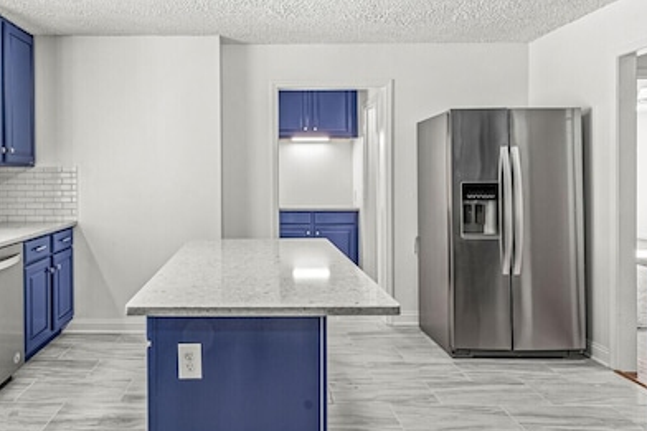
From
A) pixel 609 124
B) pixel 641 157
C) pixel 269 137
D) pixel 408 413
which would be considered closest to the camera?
pixel 408 413

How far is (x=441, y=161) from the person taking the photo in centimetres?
424

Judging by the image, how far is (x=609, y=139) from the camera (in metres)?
4.04

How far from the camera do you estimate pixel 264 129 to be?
4.83 meters

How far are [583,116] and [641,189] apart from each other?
19.7 ft

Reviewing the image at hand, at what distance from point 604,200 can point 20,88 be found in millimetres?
4092

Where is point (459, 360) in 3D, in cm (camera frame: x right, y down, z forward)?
(88, 95, 416)

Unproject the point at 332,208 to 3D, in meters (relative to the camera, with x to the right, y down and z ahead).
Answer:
(0.09, -0.08, 7.06)

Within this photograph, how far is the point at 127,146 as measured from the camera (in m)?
4.48

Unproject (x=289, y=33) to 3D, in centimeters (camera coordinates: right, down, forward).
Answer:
(-26, -139, 447)

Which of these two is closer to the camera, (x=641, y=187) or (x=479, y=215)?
(x=479, y=215)

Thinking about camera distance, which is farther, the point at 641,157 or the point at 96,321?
the point at 641,157

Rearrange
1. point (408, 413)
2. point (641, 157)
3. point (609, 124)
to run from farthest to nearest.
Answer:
point (641, 157) > point (609, 124) > point (408, 413)

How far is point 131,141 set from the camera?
14.7 feet

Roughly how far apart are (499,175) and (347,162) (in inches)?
136

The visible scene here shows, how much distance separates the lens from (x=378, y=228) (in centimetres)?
519

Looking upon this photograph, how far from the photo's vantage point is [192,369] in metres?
1.97

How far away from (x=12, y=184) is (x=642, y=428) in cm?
433

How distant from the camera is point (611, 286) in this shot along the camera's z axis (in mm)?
4084

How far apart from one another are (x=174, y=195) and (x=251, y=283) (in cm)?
260

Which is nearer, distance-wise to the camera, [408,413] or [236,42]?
[408,413]

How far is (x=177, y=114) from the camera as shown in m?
4.50

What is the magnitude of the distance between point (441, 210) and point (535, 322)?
3.07 feet
